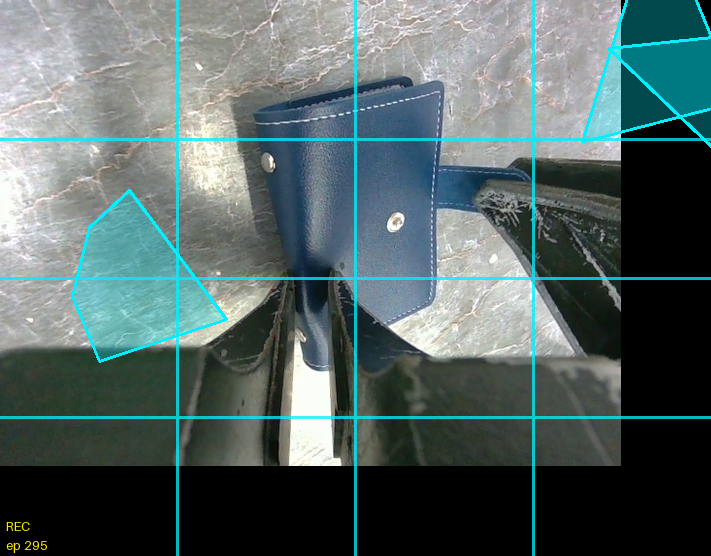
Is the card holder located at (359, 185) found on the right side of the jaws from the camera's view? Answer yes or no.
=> yes
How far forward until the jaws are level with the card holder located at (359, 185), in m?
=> 0.020 m
